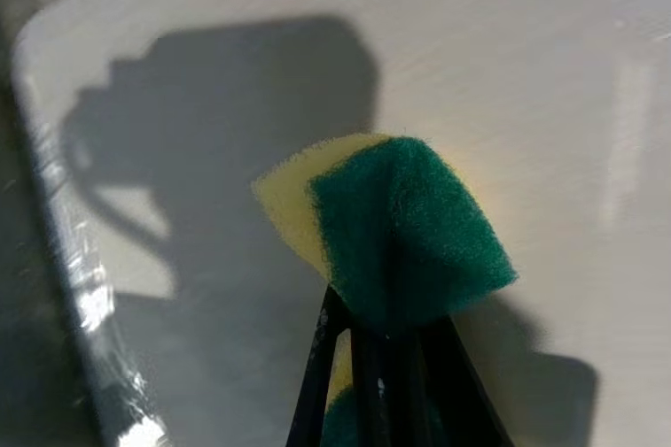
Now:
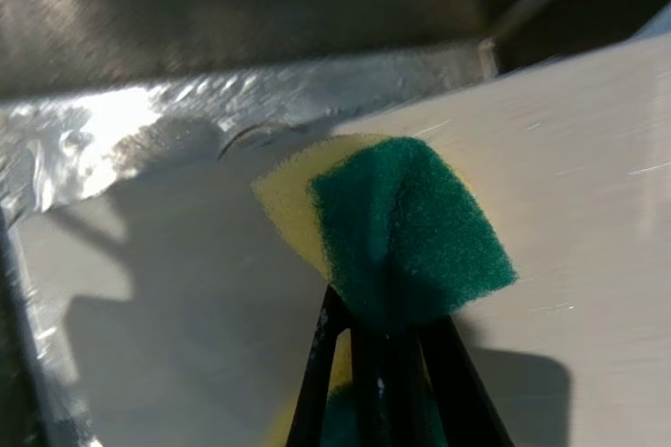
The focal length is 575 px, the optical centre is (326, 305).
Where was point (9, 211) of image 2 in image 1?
[51, 180]
